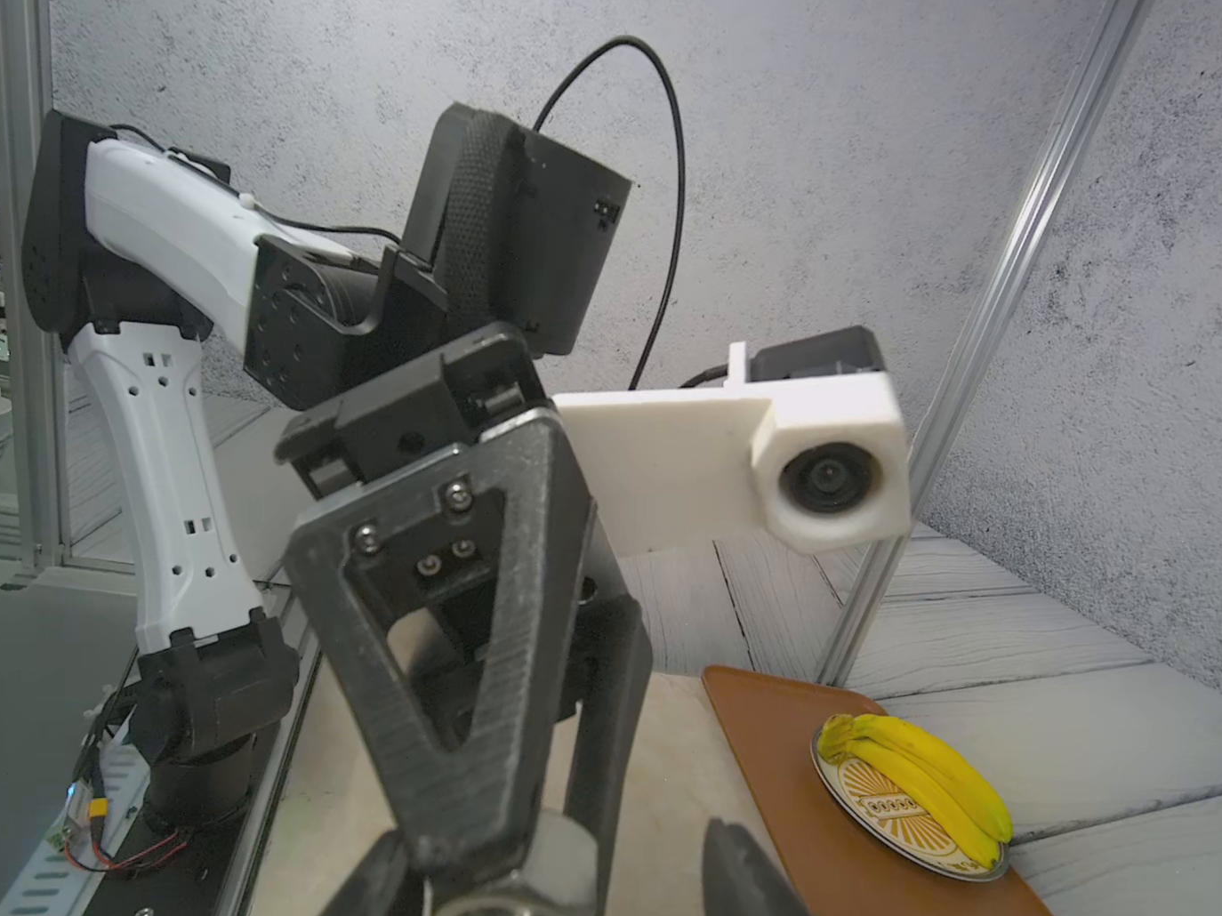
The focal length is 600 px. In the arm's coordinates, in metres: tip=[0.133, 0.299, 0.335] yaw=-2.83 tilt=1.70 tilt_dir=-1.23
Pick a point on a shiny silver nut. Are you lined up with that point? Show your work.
Shiny silver nut: pixel (519, 906)
Going straight down, the gripper lands at: (570, 838)
Gap right in the picture ≈ -0.007 m
Gap up in the picture ≈ -0.011 m
Picture right, in the arm's axes = (cos(yaw), sin(yaw)) = (cos(-2.83), sin(-2.83)) = (-0.952, -0.307)
Picture up, in the arm's axes = (-sin(yaw), cos(yaw)) = (0.307, -0.952)
Move = gap right * picture right + gap up * picture up = -0.007 * (-0.952, -0.307) + (-0.011) * (0.307, -0.952) = (0.003, 0.013) m
New position = tip + move = (0.133, 0.299) + (0.003, 0.013) = (0.136, 0.312) m
Distance to move = sqrt(0.003^2 + 0.013^2) = 0.013 m
Lined up (within 0.02 m)? 0.013 < 0.02, so yes
